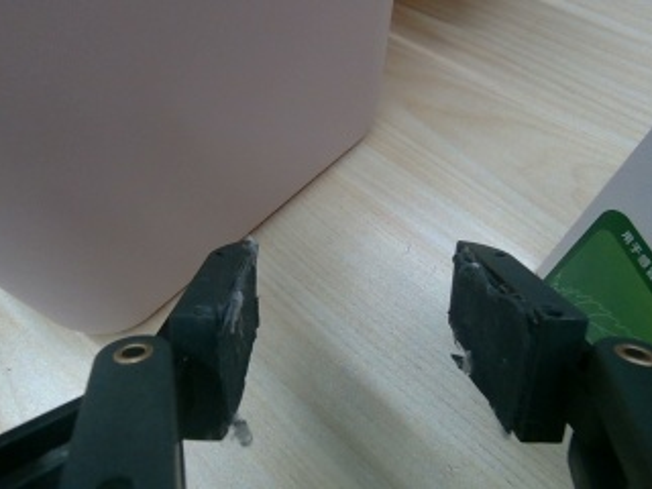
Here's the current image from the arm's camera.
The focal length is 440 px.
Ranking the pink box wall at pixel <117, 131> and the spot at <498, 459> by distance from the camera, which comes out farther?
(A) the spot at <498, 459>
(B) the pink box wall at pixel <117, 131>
(A)
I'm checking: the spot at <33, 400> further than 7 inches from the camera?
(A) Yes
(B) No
(B)
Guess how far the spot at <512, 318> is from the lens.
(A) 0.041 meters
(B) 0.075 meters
(B)
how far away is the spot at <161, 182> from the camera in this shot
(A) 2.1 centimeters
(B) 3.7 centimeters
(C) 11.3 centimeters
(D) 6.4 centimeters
(C)
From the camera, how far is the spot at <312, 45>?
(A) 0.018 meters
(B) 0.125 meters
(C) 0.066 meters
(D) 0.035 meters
(B)
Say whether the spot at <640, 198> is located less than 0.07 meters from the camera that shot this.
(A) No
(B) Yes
(A)
